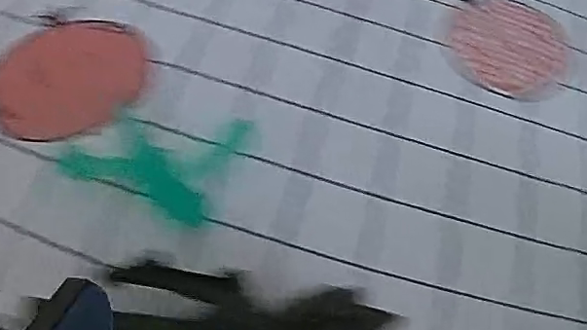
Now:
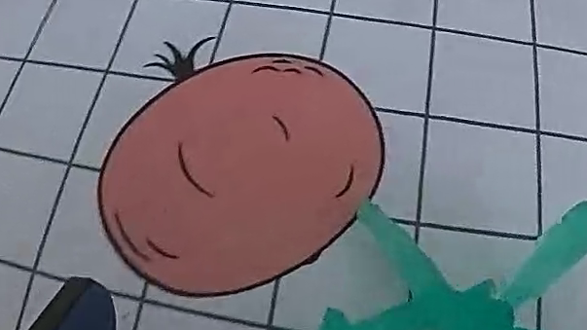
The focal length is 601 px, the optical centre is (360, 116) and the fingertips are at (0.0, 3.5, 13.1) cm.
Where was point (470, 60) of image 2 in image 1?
[221, 43]
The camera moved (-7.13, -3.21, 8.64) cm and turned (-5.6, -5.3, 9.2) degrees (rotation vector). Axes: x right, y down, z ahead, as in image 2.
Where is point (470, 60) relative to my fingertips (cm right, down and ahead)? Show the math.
Same point in image 1: (221, 43)
Lens distortion: small
Without the rotation = (221, 43) rotated by (5.6, 5.3, -9.2) degrees = (262, 3)
Parallax in x = 262 - 470 = -208 px
Pixels from centre = 262 - 360 = -98 px
Depth = (focal length * move right - pixels from centre * move ahead) / parallax = (601 * (-7.13) - (-98) * 8.64) / (-208) = (-4285.13 - (-846.72)) / (-208) = -3438.41 / (-208) = 16.5 cm
Right of the camera = (x - centre x) * depth / focal length = (470 - 360) * 16.5 / 601 = 3.0 cm
Down from the camera = (y - centre y) * depth / focal length = (60 - 116) * 16.5 / 601 = -1.5 cm
Offset = (right, down, depth) - fingertips = (3.0, -1.5, 16.5) - (0.0, 3.5, 13.1) = (3.0, -5.0, 3.4) cm
Between the fingers? no
